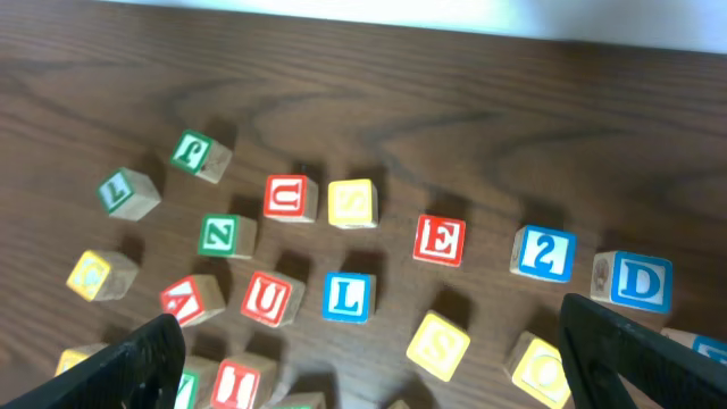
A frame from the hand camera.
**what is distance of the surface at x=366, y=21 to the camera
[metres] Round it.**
approximately 0.31 metres

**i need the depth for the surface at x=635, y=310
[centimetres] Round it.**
approximately 23 centimetres

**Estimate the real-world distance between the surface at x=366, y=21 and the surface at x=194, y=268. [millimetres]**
approximately 253 millimetres

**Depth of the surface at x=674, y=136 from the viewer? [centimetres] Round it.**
approximately 25 centimetres

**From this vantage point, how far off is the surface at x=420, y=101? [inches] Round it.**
approximately 11 inches

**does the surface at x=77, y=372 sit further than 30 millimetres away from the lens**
yes

